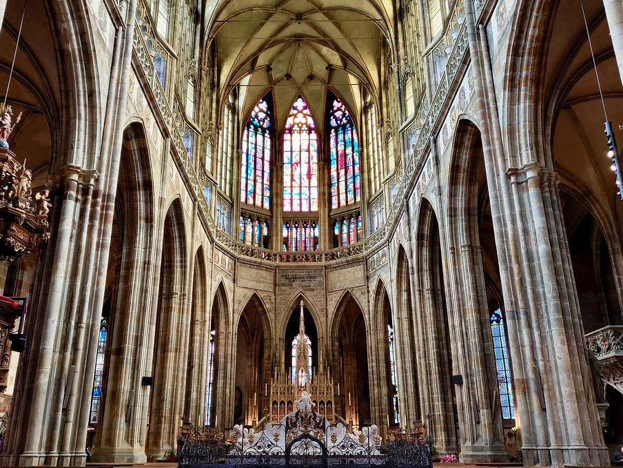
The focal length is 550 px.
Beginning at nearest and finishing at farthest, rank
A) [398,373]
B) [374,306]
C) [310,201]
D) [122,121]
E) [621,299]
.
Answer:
[122,121] → [621,299] → [398,373] → [374,306] → [310,201]

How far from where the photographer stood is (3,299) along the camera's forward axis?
6.29 meters

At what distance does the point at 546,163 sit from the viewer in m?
11.5

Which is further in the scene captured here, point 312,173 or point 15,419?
point 312,173

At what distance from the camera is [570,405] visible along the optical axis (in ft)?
31.9

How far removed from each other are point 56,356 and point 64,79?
18.6 ft

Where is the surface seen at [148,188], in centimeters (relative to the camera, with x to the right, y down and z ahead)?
(-478, -132, 1594)

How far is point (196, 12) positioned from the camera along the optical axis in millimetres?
24302

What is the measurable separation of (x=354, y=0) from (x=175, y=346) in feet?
61.8

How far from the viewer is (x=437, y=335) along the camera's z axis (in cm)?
1917

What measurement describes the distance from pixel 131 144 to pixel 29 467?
960 cm

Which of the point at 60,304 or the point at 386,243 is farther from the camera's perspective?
the point at 386,243

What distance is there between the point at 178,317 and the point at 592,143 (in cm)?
1473

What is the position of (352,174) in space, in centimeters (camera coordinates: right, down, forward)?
(238, -344, 3206)

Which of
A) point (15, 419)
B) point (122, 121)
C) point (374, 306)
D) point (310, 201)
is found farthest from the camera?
point (310, 201)

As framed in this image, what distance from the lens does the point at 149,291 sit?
15.7 meters

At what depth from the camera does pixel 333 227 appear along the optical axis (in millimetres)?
31800

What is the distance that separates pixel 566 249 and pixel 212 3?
67.1 feet

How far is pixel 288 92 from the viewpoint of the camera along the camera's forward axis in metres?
33.7

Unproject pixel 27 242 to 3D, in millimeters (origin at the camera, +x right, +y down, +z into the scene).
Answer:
(-3712, 113, 7052)

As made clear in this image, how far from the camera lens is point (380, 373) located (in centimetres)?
2668

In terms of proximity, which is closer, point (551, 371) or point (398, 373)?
point (551, 371)

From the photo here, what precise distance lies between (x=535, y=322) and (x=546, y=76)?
19.1ft
